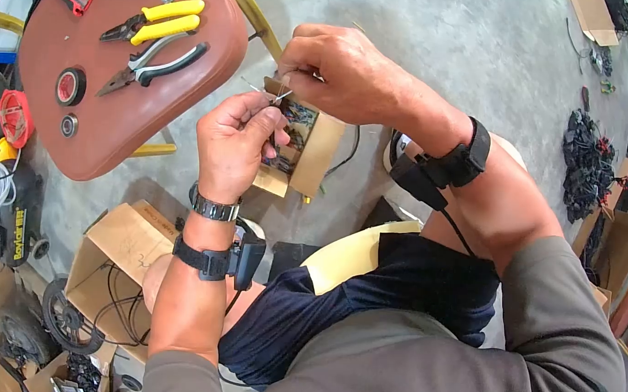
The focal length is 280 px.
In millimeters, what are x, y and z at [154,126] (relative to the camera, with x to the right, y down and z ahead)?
(-204, -91, 316)

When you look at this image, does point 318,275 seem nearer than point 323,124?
Yes

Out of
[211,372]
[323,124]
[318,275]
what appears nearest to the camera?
[211,372]

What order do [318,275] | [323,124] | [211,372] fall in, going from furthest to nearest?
1. [323,124]
2. [318,275]
3. [211,372]

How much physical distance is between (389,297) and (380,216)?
16.71 inches

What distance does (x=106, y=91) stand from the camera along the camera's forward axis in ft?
0.873

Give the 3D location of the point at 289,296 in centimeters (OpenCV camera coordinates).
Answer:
(-4.1, 17.8, 47.5)

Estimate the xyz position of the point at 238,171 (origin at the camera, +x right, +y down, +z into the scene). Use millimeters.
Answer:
(-72, -23, 263)

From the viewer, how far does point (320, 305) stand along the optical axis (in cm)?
45.9

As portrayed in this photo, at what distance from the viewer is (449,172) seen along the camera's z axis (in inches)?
9.88

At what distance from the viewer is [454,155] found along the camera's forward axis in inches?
9.29

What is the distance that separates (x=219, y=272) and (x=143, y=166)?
62.9 cm

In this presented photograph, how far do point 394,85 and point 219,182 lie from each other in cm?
18.6

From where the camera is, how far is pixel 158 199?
785 mm

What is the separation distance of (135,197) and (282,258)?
51.6 cm

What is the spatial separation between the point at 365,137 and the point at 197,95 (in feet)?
1.738

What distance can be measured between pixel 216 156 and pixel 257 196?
21.38 inches

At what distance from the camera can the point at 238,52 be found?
30.1 centimetres

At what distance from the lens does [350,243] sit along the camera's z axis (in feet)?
1.828

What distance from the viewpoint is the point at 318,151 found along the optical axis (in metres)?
0.631

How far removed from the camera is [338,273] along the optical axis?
0.538m
